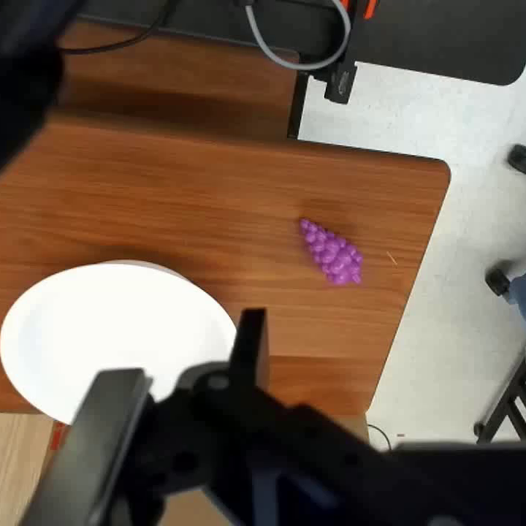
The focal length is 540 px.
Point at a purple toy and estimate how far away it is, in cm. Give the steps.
Pixel: (337, 254)
Edges: (310, 220), (356, 283)
Size in pixels = √((356 − 310)² + (283 − 220)²) = 78 px
Real size ≈ 7.6 cm
Depth = focal length × real size ÷ size in pixels = 540 × 7.6 ÷ 78 = 52.6 cm
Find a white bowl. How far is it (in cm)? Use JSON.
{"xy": [115, 315], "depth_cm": 53.9}
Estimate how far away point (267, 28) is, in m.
0.455
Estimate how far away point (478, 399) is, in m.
1.957
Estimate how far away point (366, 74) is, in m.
1.244
